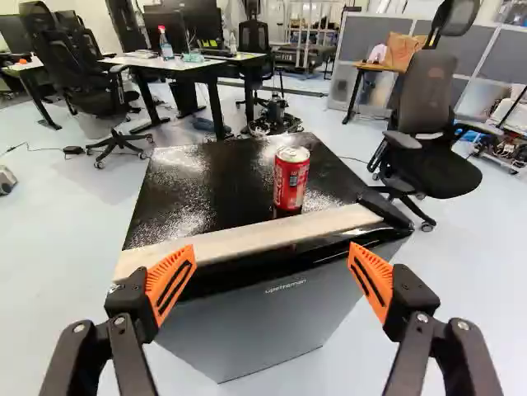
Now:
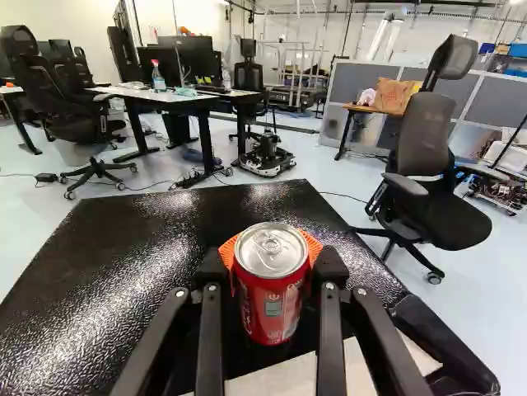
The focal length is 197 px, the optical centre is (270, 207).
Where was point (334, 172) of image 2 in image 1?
[342, 136]
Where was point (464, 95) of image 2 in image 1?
[479, 50]
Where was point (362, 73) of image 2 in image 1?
[373, 28]
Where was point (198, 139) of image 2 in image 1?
[206, 107]
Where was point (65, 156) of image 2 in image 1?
[85, 129]
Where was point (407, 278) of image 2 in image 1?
hidden
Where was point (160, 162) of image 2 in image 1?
[173, 131]
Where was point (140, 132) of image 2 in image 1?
[151, 102]
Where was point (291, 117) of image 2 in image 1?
[299, 80]
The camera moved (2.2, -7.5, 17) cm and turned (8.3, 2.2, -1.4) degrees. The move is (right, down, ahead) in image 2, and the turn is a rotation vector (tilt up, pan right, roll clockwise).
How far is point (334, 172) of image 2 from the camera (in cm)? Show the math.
In image 1: (342, 136)
Lens distortion: small
With the camera's turn undone = (342, 136) rotated by (-8.3, -2.2, 1.4) degrees = (332, 169)
Parallax in y = 169 - 172 = -3 px, too small to triangulate
Depth ~ 249.9 cm
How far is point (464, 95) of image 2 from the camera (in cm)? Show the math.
In image 1: (479, 50)
Lens distortion: too large to triangulate
Depth ~ 230.1 cm
